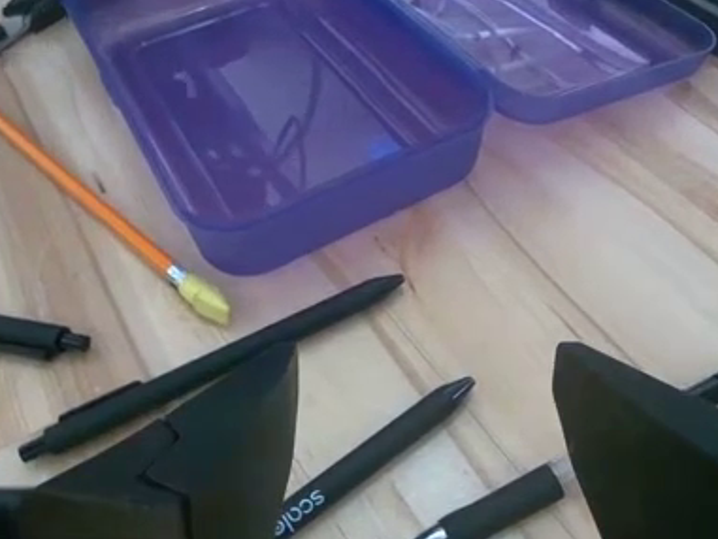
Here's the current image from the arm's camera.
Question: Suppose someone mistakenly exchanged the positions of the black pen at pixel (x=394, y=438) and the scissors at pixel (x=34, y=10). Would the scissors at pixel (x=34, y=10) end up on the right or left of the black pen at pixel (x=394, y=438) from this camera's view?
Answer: right

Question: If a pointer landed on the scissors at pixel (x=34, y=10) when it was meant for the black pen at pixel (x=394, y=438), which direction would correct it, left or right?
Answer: right

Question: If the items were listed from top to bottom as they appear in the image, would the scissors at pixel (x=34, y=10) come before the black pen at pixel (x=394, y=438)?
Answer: yes

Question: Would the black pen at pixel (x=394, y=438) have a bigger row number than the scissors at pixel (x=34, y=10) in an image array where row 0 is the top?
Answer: yes

